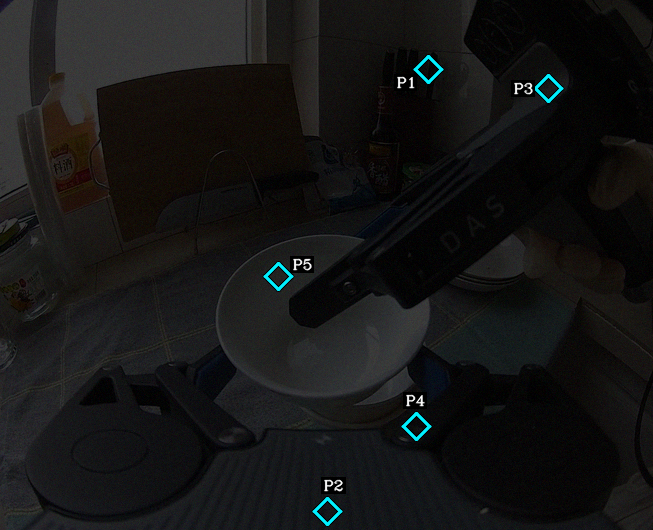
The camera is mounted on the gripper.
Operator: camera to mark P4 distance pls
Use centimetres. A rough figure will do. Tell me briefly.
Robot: 6 centimetres or so.
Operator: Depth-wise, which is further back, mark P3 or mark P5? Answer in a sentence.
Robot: Mark P5, it's more distant.
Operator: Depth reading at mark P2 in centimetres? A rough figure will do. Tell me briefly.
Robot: Roughly 4 centimetres from the viewpoint.
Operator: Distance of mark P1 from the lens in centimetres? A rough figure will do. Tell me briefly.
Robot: Depth: 52 centimetres.
